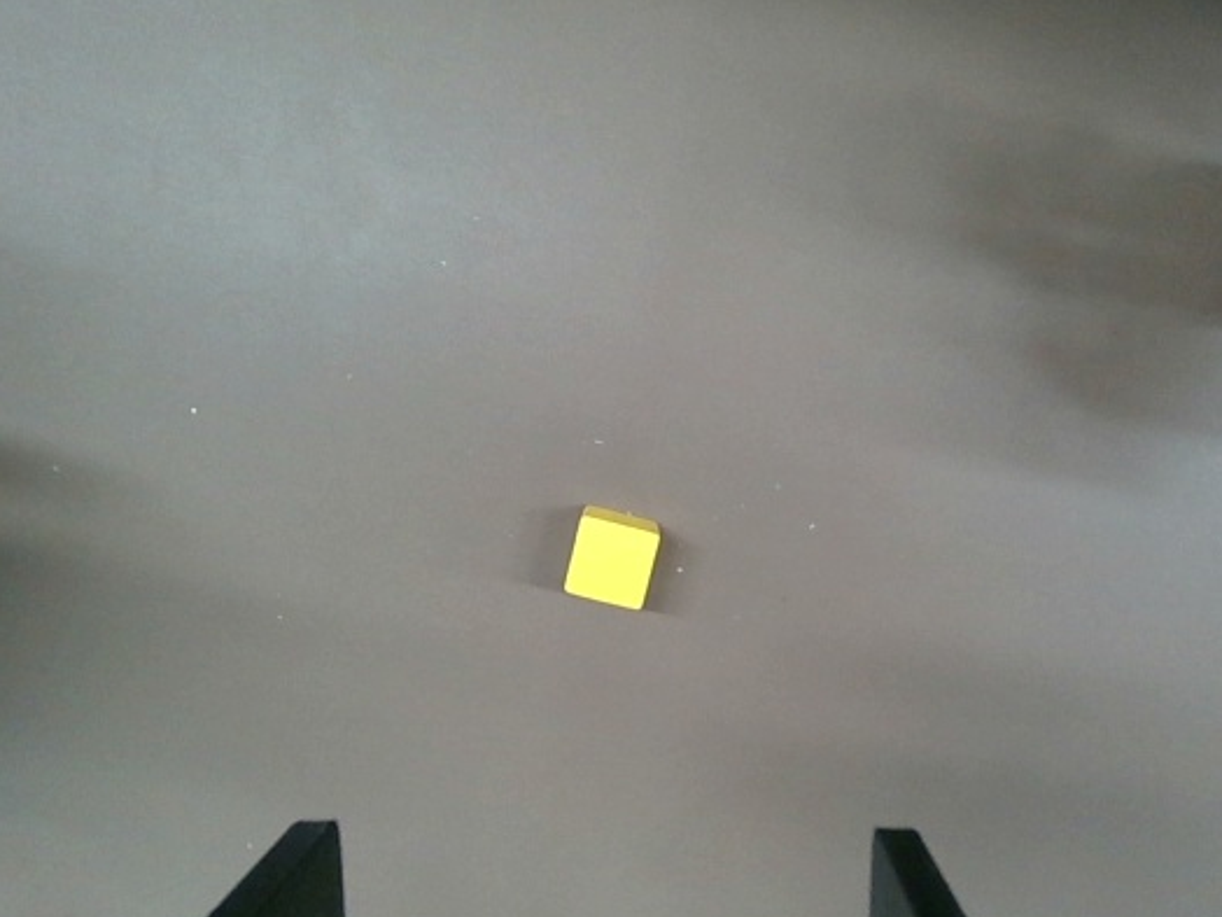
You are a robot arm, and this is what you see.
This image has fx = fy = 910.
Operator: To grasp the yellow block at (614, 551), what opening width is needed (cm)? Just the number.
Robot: 4.9
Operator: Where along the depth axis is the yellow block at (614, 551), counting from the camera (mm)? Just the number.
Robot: 554
